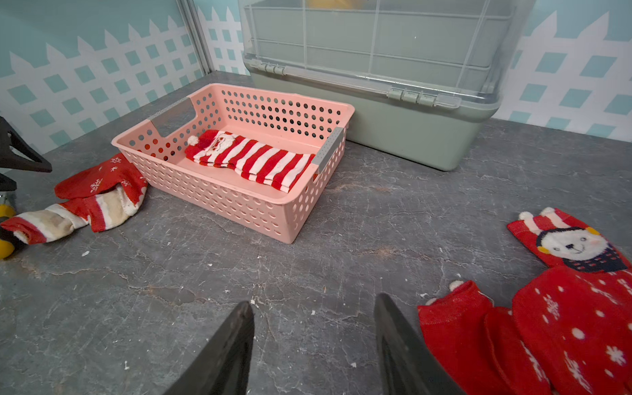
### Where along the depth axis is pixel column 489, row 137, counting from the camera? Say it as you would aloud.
four hundred twenty-three millimetres

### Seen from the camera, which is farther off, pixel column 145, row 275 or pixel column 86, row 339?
pixel column 145, row 275

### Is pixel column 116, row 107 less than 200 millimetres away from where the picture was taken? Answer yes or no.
no

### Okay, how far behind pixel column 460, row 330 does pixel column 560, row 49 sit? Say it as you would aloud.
one hundred eighty-four millimetres

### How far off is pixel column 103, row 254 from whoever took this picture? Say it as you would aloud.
two hundred eighty-seven millimetres

